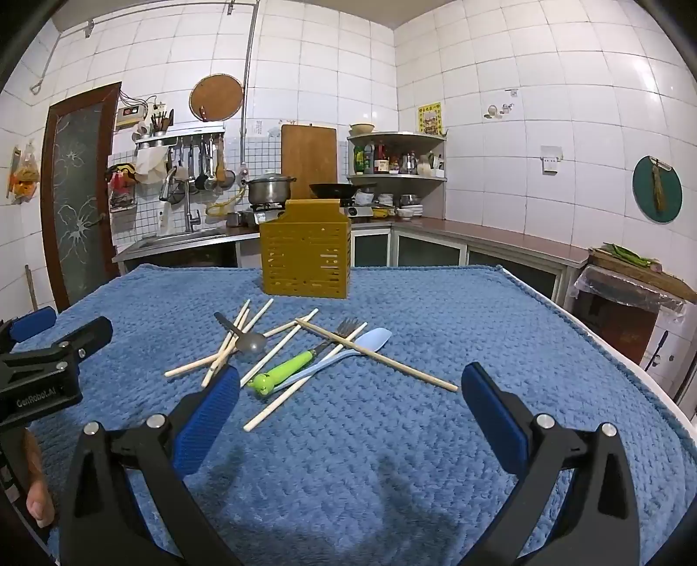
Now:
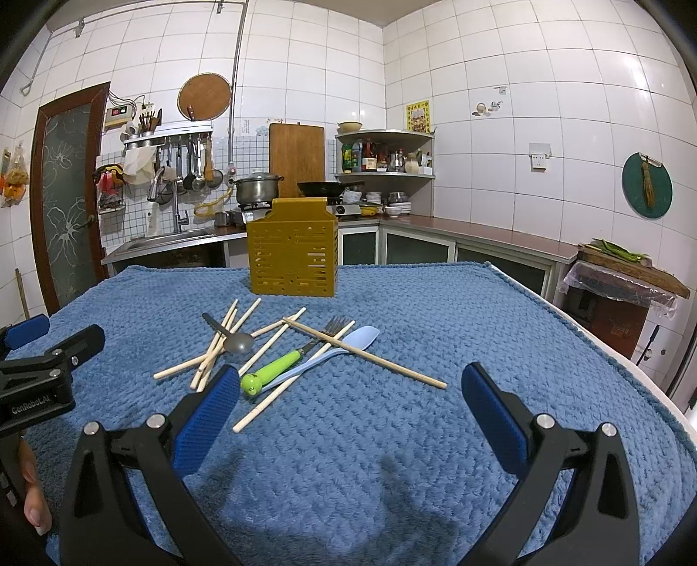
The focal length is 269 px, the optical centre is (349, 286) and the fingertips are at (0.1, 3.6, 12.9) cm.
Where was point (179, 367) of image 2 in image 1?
[190, 366]
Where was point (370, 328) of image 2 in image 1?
[382, 330]
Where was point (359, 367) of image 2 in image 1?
[371, 368]
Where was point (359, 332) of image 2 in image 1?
[371, 334]
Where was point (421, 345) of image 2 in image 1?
[432, 348]
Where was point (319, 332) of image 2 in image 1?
[331, 333]
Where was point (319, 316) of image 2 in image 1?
[332, 317]
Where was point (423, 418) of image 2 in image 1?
[433, 421]
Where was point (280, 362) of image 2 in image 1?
[292, 362]
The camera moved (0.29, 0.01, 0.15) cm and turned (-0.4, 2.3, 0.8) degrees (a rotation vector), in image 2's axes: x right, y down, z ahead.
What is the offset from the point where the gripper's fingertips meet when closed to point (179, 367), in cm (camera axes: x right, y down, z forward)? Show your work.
In image 1: (190, 366)
Lens distortion: too large to triangulate
Depth by eye ≈ 23.5 cm
Right of the camera ≈ -18.2 cm
Down from the camera ≈ 8.7 cm
From the fingertips = (right, down, depth) - fingertips = (-18.2, 8.7, 23.5) - (0.1, 3.6, 12.9) = (-18.3, 5.1, 10.6) cm
Between the fingers? no
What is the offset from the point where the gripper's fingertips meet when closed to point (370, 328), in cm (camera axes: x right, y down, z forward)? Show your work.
In image 1: (382, 330)
Lens distortion: small
With the camera's turn undone = (382, 330) rotated by (0.4, -2.3, -0.8) degrees = (372, 328)
Disparity in x = 372 - 370 = 2 px, too small to triangulate
Depth by eye ≈ 33.4 cm
Right of the camera ≈ 2.6 cm
Down from the camera ≈ 5.4 cm
From the fingertips = (right, down, depth) - fingertips = (2.6, 5.4, 33.4) - (0.1, 3.6, 12.9) = (2.5, 1.8, 20.5) cm
Between the fingers? no
